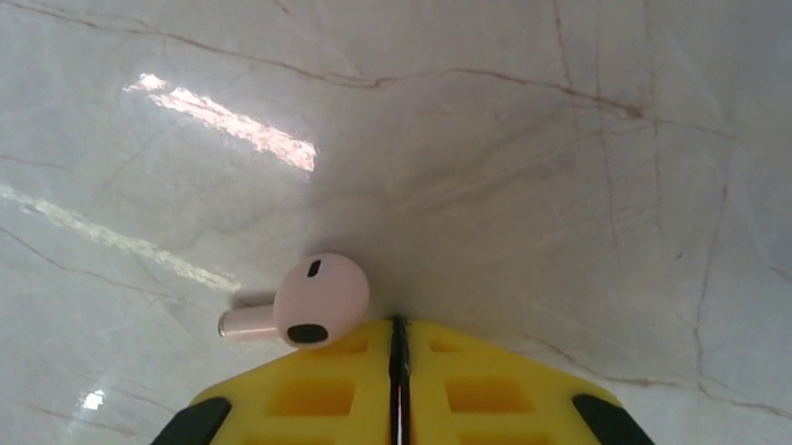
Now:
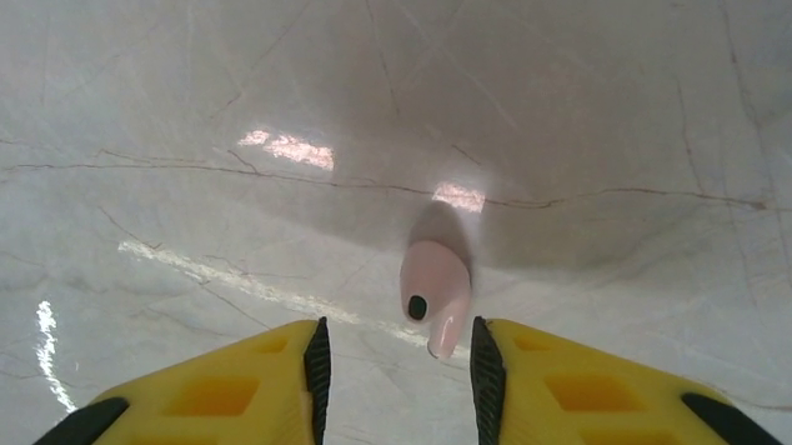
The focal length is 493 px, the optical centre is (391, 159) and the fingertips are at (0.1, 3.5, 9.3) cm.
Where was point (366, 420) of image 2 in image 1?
[148, 372]
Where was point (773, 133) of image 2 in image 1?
[664, 6]
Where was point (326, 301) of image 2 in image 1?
[90, 204]
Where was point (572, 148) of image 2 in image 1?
out of view
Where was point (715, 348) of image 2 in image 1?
[565, 303]
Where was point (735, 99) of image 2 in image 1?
out of view
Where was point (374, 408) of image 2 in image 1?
[157, 356]
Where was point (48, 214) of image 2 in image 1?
out of view
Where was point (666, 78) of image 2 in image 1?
out of view
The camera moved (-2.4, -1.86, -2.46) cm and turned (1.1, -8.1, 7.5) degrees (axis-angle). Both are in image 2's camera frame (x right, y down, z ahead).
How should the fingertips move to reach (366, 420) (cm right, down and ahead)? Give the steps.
In image 1: (148, 372)
Lens distortion: small
Corrected for the turn = (148, 372) rotated by (-1.1, 8.1, -7.5) degrees = (256, 396)
Disparity in x = 256 - 366 = -110 px
Pixels from centre = 256 - 391 = -135 px
Depth = (focal length · move right - pixels from centre · move ahead) / disparity = (493 · (-2.4) - (-135) · (-2.46)) / (-110) = (-1183.2 - 332.1) / (-110) = -1515.3 / (-110) = 13.8 cm
Right of the camera = (x - centre x) · depth / focal length = (366 - 391) · 13.8 / 493 = -0.7 cm
Down from the camera = (y - centre y) · depth / focal length = (420 - 159) · 13.8 / 493 = 7.3 cm
From the fingertips = (right, down, depth) - fingertips = (-0.7, 7.3, 13.8) - (0.1, 3.5, 9.3) = (-0.8, 3.8, 4.5) cm
Between the fingers? no
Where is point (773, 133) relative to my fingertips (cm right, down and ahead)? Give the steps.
In image 1: (664, 6)
Lens distortion: small
Corrected for the turn = (664, 6) rotated by (-1.1, 8.1, -7.5) degrees = (736, -39)
Disparity in y = -39 - 133 = -172 px
Pixels from centre = -39 - 159 = -198 px
Depth = (focal length · move down - pixels from centre · move ahead) / disparity = (493 · (-1.86) - (-198) · (-2.46)) / (-172) = (-916.98 - 487.08) / (-172) = -1404.06 / (-172) = 8.2 cm
Right of the camera = (x - centre x) · depth / focal length = (773 - 391) · 8.2 / 493 = 6.4 cm
Down from the camera = (y - centre y) · depth / focal length = (133 - 159) · 8.2 / 493 = -0.4 cm
From the fingertips = (right, down, depth) - fingertips = (6.4, -0.4, 8.2) - (0.1, 3.5, 9.3) = (6.3, -3.9, -1.1) cm
Between the fingers? no
